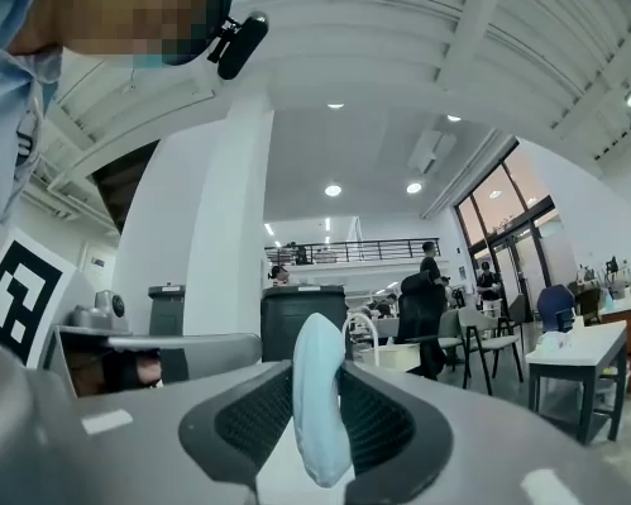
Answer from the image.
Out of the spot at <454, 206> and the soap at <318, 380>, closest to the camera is the soap at <318, 380>.
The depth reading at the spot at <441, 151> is 4.46 m.
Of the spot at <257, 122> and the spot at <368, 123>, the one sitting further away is the spot at <368, 123>.
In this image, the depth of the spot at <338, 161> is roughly 5.30 m.
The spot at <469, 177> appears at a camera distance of 4.45 m.
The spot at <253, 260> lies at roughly 0.77 m from the camera.
